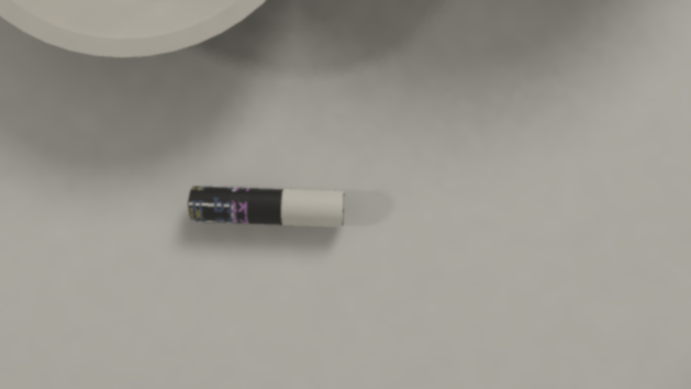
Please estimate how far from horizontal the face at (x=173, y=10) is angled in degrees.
41

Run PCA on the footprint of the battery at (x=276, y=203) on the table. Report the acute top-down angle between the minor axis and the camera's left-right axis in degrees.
87

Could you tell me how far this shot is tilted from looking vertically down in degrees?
11

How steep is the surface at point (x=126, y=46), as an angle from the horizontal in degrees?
0

